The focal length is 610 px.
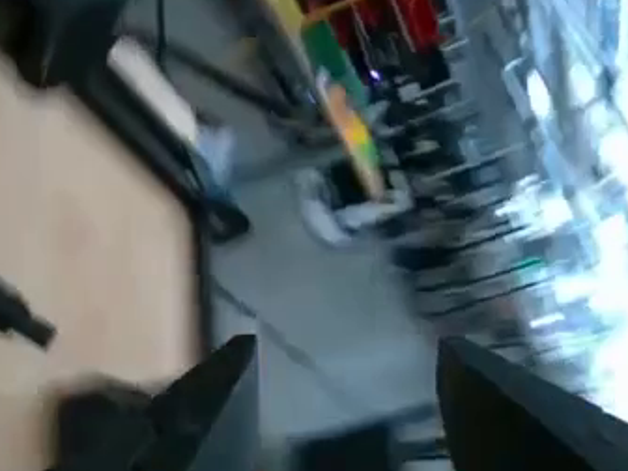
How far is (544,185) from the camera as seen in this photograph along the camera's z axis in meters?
4.80

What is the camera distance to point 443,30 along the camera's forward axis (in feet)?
16.26

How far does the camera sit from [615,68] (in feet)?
14.04

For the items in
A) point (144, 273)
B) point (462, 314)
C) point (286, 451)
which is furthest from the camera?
point (462, 314)

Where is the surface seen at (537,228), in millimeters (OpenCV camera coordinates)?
(1753, -47, 4837)

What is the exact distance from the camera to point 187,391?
7.8 cm

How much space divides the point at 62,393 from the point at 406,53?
4.59 m

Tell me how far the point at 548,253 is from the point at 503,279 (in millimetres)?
393

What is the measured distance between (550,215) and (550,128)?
2.218ft

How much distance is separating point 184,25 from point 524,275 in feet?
10.35

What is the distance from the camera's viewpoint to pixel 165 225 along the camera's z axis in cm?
64.3

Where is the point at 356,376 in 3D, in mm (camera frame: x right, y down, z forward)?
(296, 1009, 4302)

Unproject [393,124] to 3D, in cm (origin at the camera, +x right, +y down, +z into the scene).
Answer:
(62.3, -87.7, 485.8)

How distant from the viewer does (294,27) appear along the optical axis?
2334 mm

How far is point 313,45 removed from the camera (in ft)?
8.32

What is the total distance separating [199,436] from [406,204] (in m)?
4.72

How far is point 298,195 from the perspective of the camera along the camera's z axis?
14.604ft

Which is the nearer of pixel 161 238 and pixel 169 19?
pixel 161 238

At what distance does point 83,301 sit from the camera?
466 mm

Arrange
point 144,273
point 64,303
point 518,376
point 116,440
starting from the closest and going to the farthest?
point 116,440
point 518,376
point 64,303
point 144,273

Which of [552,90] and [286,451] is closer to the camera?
[286,451]

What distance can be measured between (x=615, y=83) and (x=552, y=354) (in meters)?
2.02

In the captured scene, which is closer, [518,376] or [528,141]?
[518,376]
